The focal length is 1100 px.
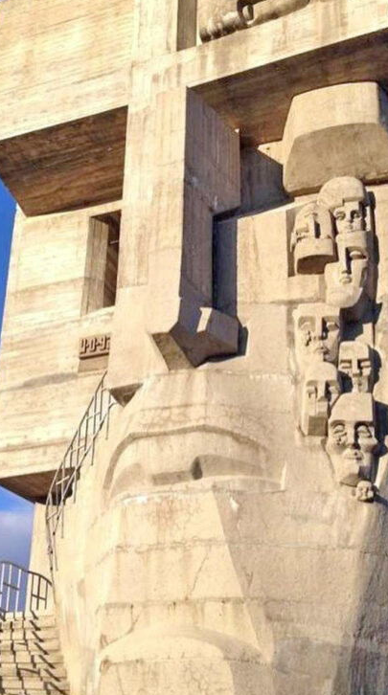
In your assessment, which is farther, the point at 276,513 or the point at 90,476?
the point at 90,476

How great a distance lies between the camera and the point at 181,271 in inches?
368

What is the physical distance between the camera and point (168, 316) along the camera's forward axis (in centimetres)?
913

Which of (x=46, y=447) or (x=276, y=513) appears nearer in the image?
(x=276, y=513)

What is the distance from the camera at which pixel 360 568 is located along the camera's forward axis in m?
8.31

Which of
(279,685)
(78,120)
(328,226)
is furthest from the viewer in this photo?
(78,120)

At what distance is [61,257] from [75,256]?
176mm

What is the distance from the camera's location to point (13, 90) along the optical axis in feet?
41.0

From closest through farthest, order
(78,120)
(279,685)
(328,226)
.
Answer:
(279,685) → (328,226) → (78,120)

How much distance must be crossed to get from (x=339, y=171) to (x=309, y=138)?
422 millimetres

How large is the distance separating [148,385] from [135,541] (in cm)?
136

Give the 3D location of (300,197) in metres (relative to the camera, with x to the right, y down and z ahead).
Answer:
(1.03, -1.46, 10.66)

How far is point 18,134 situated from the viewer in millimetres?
12067

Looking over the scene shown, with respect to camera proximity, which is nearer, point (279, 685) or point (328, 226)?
point (279, 685)

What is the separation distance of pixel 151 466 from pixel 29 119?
492 centimetres

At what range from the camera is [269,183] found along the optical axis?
1087 centimetres

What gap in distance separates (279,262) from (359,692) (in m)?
3.75

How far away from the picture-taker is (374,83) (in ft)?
34.3

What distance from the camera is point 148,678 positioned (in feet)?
26.6

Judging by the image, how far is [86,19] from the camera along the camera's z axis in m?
12.6

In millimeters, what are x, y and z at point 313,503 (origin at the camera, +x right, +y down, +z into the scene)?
(934, 1215, 8550)

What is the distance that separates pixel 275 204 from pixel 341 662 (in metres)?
4.56

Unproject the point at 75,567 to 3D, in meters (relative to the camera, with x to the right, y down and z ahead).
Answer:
(-1.08, 1.99, 9.99)
